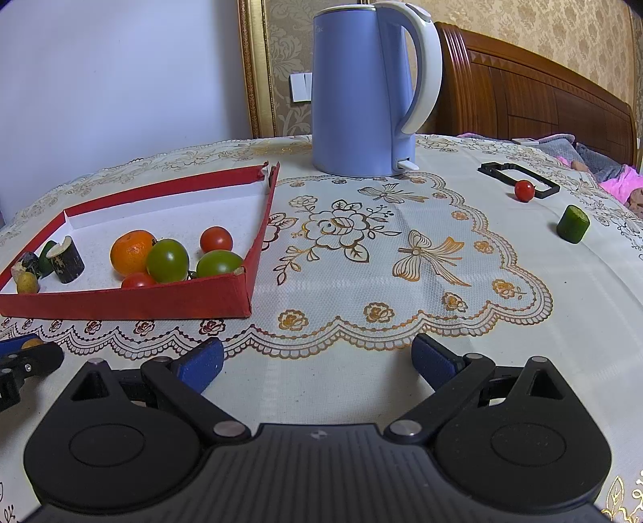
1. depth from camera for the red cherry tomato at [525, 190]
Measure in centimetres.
29.2
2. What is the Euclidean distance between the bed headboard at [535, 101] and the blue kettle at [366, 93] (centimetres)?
107.5
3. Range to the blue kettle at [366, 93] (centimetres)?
30.8
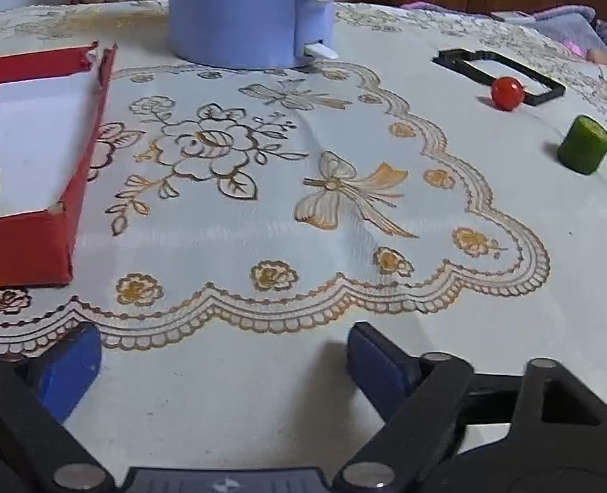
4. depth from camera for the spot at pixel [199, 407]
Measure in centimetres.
14.4
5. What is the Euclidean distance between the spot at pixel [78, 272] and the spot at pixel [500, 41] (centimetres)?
57.0
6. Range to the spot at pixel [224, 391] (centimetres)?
14.9
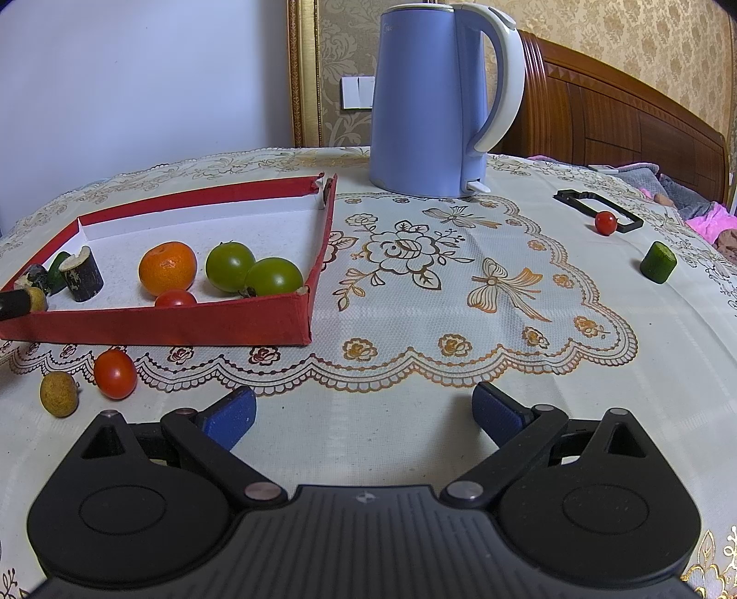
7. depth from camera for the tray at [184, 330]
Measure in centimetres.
17.2
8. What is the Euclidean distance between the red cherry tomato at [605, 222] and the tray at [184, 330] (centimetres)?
39.7
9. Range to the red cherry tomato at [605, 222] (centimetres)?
30.1
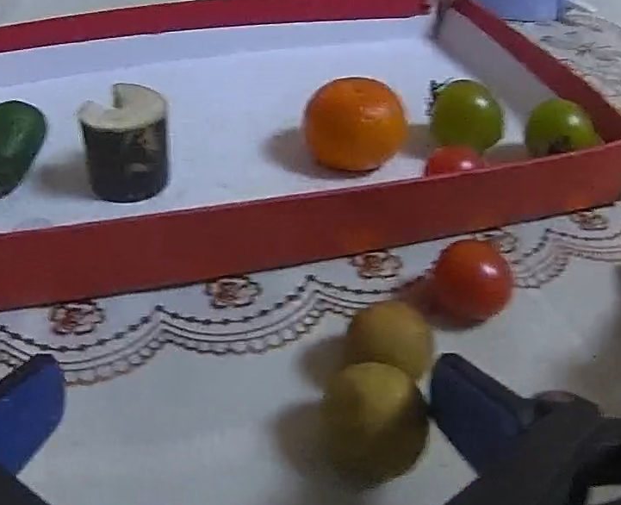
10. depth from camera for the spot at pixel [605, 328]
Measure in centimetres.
20.7
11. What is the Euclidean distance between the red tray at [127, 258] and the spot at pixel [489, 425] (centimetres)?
12.1
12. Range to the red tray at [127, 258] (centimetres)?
19.2
